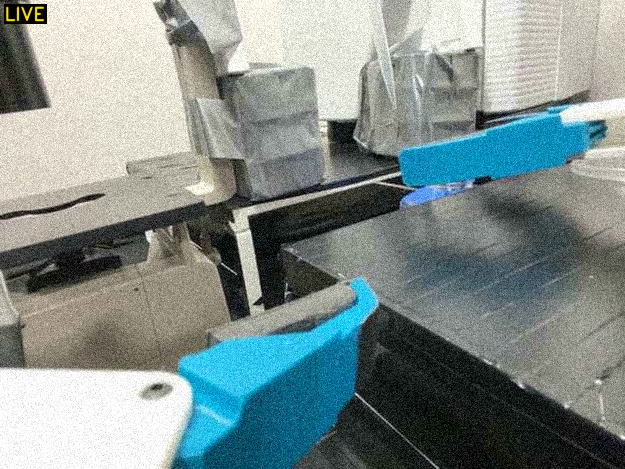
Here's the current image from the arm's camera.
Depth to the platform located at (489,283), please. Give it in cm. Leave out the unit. 20.6
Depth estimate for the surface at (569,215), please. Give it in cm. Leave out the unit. 28.1
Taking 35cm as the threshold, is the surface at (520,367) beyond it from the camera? no
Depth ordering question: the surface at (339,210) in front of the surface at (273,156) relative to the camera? no
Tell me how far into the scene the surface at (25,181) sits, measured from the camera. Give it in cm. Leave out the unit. 91.0
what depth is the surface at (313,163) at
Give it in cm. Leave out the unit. 41.9
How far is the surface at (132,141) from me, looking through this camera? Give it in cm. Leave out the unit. 98.3
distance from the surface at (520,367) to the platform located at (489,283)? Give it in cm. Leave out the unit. 6.4
